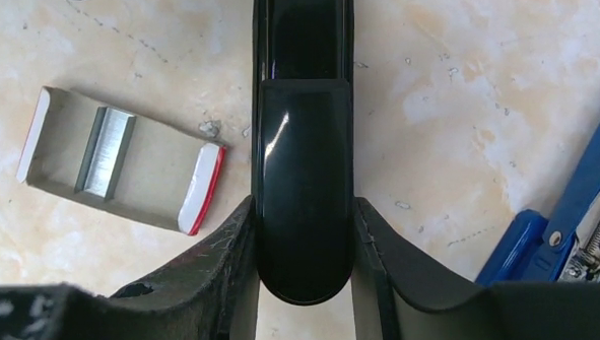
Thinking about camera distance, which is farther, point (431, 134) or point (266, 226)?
point (431, 134)

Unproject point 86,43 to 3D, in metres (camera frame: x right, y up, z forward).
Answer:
(-0.085, 0.051, 0.176)

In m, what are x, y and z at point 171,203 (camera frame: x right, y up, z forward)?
(-0.052, -0.013, 0.183)

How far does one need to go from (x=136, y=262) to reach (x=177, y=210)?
0.03 meters

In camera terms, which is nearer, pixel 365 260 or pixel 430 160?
pixel 365 260

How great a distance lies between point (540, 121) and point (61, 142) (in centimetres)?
19.5

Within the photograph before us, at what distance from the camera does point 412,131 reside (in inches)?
7.02

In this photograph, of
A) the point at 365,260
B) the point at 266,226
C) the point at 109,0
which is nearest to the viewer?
the point at 365,260

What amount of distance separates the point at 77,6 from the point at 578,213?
8.19 inches

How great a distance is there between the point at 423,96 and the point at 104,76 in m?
0.13

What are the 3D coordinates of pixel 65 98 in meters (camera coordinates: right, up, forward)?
(-0.092, 0.028, 0.174)

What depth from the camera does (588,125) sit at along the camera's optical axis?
6.95 inches

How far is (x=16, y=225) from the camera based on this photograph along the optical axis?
186mm

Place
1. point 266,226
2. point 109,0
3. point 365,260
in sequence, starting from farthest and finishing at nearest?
point 109,0 → point 266,226 → point 365,260

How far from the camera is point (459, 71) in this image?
0.573ft

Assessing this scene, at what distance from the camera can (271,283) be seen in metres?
0.12

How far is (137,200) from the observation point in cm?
18.3

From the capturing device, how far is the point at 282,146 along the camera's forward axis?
0.12 meters

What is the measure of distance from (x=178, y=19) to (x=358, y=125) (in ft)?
0.28

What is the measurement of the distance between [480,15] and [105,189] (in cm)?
16.7

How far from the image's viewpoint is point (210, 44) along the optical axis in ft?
0.57

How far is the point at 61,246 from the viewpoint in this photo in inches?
7.36
